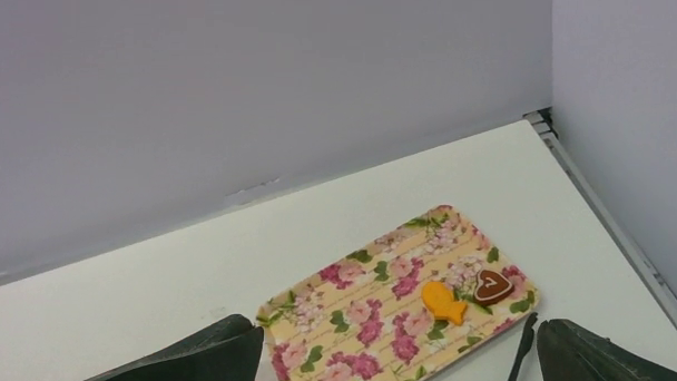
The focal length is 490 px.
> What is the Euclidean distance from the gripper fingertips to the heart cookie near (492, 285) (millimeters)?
423mm
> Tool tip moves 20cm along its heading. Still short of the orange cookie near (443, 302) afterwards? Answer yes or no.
yes
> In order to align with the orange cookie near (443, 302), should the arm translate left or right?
right
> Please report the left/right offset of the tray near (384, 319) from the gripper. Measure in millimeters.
left: 22mm
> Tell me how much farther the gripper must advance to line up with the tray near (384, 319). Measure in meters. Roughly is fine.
0.24m
